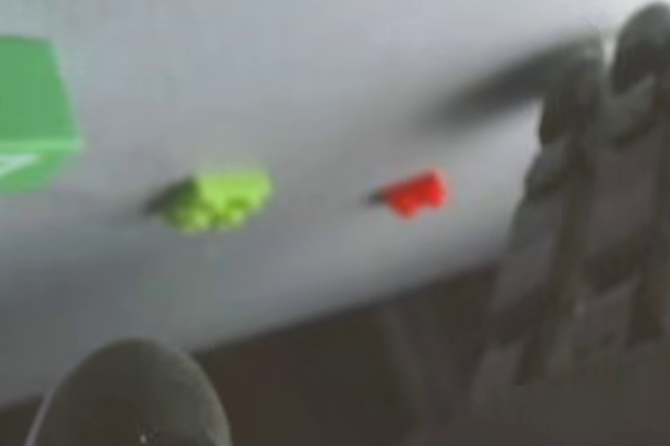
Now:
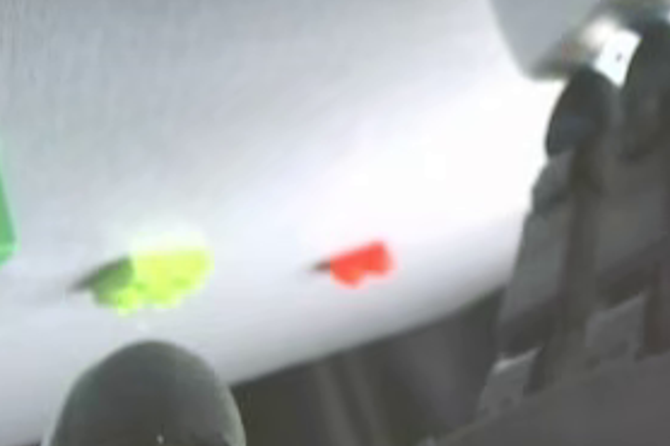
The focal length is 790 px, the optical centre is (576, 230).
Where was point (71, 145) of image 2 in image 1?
[126, 58]
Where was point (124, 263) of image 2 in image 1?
[189, 183]
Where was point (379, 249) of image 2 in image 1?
[431, 180]
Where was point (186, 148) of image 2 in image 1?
[233, 63]
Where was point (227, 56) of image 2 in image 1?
out of view
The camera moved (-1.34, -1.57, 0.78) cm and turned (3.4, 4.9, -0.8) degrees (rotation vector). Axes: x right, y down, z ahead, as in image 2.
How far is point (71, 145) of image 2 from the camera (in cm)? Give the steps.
Match in image 1: (126, 58)
Lens distortion: small
Without the rotation = (126, 58) rotated by (-3.4, -4.9, 0.8) degrees = (40, 92)
Shift in y = 92 - 145 = -53 px
Pixels from centre = 92 - 230 = -138 px
Depth = (focal length * move down - pixels from centre * move ahead) / shift = (790 * (-1.57) - (-138) * 0.78) / (-53) = (-1240.3 - (-107.64)) / (-53) = -1132.66 / (-53) = 21.4 cm
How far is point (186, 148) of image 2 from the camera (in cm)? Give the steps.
Match in image 1: (233, 63)
Lens distortion: small
Without the rotation = (233, 63) rotated by (-3.4, -4.9, 0.8) degrees = (156, 100)
Shift in y = 100 - 148 = -48 px
Pixels from centre = 100 - 230 = -130 px
Depth = (focal length * move down - pixels from centre * move ahead) / shift = (790 * (-1.57) - (-130) * 0.78) / (-48) = (-1240.3 - (-101.4)) / (-48) = -1138.9 / (-48) = 23.7 cm
